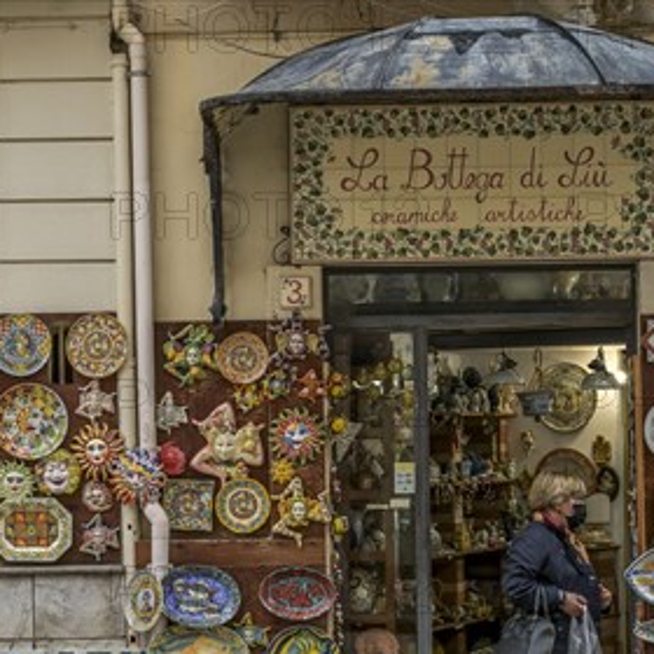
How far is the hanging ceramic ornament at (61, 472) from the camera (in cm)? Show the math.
Edges: (61, 447), (61, 496)
True size ≈ 25.7 cm
Apparent size = 496 − 447 = 49 px
Focal length ≈ 1880 px
Distance = focal length × true size ÷ apparent size = 1880 × 25.7 ÷ 49 = 986.0 cm
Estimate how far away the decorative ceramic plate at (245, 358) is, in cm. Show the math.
Edges: (213, 359), (271, 359)
True size ≈ 30.7 cm
Apparent size = 271 − 213 = 58 px
Distance = focal length × true size ÷ apparent size = 1880 × 30.7 ÷ 58 = 995.1 cm
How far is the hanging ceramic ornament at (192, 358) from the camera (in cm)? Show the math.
Edges: (189, 323), (189, 386)
True size ≈ 33.3 cm
Apparent size = 386 − 323 = 63 px
Distance = focal length × true size ÷ apparent size = 1880 × 33.3 ÷ 63 = 993.7 cm
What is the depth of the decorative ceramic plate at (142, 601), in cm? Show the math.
Edges: (142, 568), (141, 634)
True size ≈ 34.3 cm
Apparent size = √((142 − 141)² + (634 − 568)²) = 66 px
Distance = focal length × true size ÷ apparent size = 1880 × 34.3 ÷ 66 = 977.0 cm
